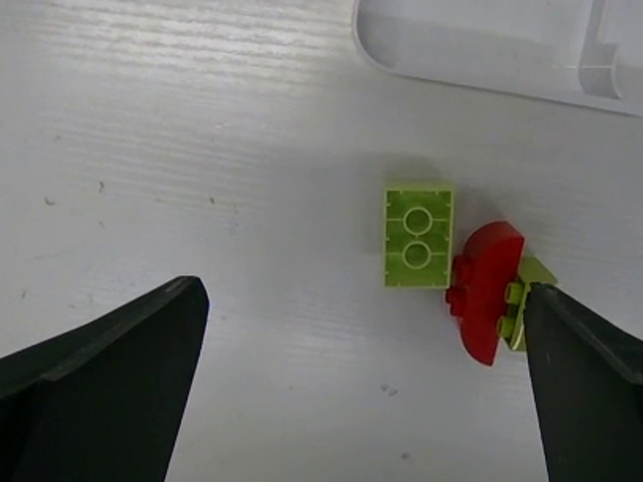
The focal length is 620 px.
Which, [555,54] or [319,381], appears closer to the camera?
[555,54]

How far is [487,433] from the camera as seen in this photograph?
0.33 metres

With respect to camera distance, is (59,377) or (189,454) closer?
(59,377)

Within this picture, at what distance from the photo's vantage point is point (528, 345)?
0.14 meters

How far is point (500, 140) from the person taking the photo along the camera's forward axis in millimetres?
285

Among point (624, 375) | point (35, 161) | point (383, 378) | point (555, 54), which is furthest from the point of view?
point (383, 378)

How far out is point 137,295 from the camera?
0.31 meters

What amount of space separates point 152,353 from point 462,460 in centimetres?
25.6

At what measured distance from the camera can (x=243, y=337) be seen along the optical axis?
0.32 metres

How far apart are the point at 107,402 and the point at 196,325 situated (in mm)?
46

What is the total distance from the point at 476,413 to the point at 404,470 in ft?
0.17

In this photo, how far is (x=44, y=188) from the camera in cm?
30.1

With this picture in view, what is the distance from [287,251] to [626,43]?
18.6 centimetres

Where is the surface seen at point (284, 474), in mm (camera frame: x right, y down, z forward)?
(-19, 125, 338)

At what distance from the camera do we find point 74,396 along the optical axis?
0.09m

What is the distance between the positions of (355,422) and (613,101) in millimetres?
206

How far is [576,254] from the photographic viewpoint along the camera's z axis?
0.979 ft

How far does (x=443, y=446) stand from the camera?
1.083 ft

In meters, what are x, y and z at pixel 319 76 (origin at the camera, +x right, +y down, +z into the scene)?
(-0.001, -0.075, 0.282)

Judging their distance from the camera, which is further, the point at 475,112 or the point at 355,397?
the point at 355,397

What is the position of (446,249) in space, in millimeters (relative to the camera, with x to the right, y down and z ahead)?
(57, 4, 280)

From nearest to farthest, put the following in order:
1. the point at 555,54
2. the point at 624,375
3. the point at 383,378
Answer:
1. the point at 624,375
2. the point at 555,54
3. the point at 383,378
